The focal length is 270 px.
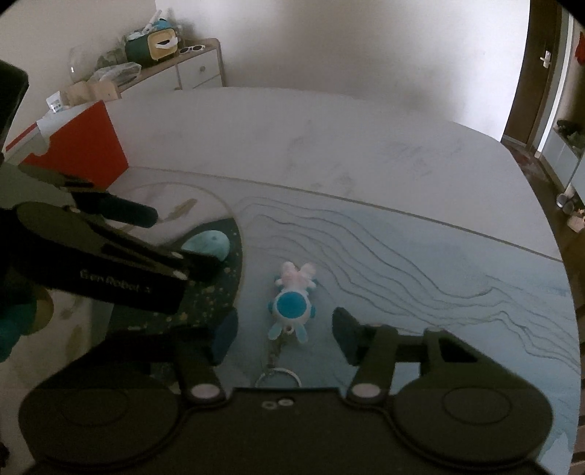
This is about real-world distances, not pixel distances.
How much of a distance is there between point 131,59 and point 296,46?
26.33 inches

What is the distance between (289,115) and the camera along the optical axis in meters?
0.381

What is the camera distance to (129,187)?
294mm

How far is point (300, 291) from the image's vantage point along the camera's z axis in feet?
0.584

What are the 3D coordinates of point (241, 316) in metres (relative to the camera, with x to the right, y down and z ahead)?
(-0.031, 0.046, 0.183)

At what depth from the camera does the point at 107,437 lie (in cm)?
3.4

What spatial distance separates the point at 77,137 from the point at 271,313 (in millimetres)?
297

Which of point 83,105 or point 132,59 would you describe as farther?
point 132,59

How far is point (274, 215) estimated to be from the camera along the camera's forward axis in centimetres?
24.5

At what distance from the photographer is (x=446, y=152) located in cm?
30.8

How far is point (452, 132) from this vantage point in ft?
1.133

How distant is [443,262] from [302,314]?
128 mm

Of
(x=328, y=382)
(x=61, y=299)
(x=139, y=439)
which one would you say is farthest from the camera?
(x=61, y=299)

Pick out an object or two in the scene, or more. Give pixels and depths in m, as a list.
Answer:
- red box (79, 143): 0.234 m

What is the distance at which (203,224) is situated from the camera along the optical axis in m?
0.243

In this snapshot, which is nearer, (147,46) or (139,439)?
(139,439)

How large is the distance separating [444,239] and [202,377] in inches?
8.95

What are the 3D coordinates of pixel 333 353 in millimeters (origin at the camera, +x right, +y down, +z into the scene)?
(30, 66, 163)
